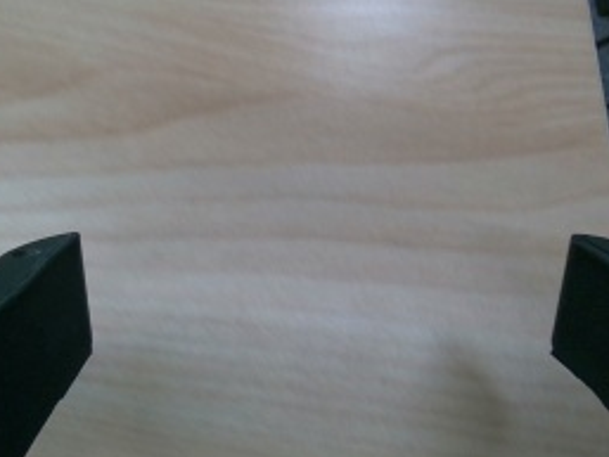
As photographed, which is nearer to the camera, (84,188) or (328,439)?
(328,439)

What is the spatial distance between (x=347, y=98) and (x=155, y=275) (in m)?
0.073

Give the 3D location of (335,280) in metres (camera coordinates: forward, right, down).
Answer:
(0.122, 0.007, 0.012)

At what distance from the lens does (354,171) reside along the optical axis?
0.136m

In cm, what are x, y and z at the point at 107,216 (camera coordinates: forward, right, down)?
(12.5, -4.9, -0.3)

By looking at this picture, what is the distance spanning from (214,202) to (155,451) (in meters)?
0.058

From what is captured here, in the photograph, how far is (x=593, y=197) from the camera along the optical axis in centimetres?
13.8

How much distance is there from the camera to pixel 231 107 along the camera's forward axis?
0.466 feet

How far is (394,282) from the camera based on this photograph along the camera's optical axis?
0.123 m

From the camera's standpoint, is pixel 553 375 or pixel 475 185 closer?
pixel 553 375

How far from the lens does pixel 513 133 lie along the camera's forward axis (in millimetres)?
145

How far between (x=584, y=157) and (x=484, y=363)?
0.067 meters

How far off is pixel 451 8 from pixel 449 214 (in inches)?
2.98

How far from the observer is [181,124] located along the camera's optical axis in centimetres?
13.8

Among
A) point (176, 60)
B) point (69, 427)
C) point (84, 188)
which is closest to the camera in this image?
point (69, 427)

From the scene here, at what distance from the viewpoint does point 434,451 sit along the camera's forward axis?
10.8 centimetres

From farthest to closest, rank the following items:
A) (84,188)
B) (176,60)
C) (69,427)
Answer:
(176,60)
(84,188)
(69,427)

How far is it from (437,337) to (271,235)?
0.148 ft

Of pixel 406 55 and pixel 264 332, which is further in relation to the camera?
pixel 406 55

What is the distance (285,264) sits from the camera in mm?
123

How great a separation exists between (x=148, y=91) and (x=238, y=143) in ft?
0.102

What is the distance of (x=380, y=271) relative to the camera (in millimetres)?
124

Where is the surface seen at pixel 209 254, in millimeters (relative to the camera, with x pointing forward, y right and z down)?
(123, -23, 6)
